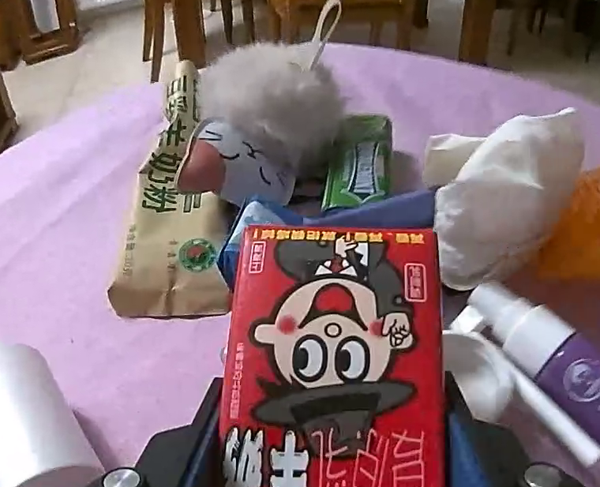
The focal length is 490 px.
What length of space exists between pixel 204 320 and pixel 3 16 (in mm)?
3271

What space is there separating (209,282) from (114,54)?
280.5 centimetres

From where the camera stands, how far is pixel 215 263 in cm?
19.6

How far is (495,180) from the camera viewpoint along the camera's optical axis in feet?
0.51

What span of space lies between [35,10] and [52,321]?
3.43m

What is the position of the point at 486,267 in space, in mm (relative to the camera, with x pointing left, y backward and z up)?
(-70, -174, -9)

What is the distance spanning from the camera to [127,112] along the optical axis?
1.084ft

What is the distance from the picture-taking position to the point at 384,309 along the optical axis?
113 millimetres

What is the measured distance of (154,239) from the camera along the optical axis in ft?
0.66

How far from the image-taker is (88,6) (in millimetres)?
2933

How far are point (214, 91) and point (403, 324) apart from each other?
0.522 feet

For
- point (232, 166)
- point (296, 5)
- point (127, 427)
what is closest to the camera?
point (127, 427)

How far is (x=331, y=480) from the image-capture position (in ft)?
0.31

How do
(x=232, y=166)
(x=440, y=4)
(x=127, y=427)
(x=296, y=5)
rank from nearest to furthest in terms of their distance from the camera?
(x=127, y=427)
(x=232, y=166)
(x=296, y=5)
(x=440, y=4)

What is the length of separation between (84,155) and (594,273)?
0.965ft

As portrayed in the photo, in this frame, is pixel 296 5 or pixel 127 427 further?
pixel 296 5

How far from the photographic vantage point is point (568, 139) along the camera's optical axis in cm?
15.8

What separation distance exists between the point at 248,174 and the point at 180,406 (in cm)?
9.9

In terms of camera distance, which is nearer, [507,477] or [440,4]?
[507,477]

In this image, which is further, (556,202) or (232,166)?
(232,166)

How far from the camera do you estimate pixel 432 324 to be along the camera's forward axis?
10.9 centimetres

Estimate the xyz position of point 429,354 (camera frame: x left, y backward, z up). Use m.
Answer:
(-0.029, -0.106, -0.025)

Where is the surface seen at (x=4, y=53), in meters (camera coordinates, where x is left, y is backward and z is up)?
(1.913, -2.554, 1.238)
